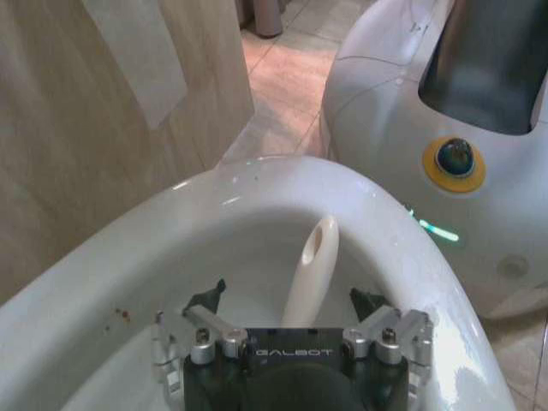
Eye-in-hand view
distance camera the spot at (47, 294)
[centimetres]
15.1 centimetres

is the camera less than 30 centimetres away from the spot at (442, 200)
Nope

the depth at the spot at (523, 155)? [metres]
0.413 metres

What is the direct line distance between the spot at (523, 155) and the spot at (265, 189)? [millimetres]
451 millimetres

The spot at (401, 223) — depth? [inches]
6.6 inches

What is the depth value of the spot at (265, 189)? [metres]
0.177 metres

